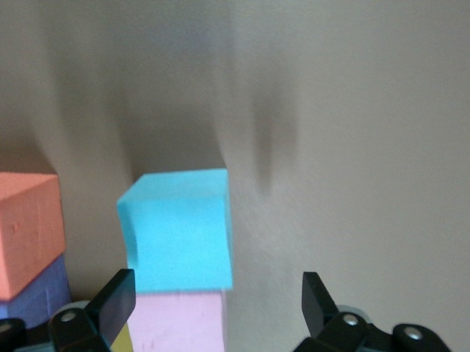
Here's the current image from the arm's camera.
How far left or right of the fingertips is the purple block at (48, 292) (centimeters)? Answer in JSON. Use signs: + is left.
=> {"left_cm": 12.7}
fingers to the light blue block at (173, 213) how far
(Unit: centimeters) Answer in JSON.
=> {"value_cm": 5.2}
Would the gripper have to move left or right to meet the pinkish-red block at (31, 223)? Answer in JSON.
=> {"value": "left"}
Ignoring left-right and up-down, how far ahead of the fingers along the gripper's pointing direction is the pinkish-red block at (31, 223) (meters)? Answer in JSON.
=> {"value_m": 0.020}
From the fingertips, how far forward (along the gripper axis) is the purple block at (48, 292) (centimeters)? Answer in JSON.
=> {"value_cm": 3.8}
